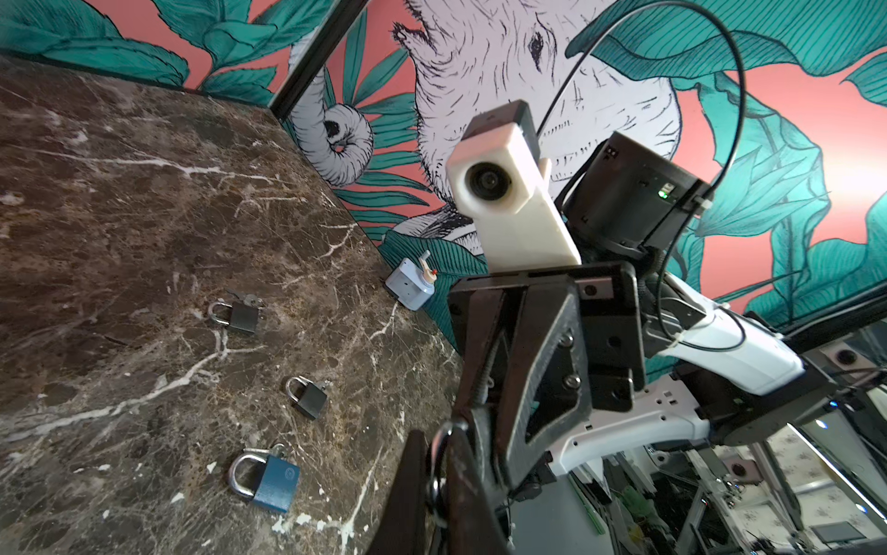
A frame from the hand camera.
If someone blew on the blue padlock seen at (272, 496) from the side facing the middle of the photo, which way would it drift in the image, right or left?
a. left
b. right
a
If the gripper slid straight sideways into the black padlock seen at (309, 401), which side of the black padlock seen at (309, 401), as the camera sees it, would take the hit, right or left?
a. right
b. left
a
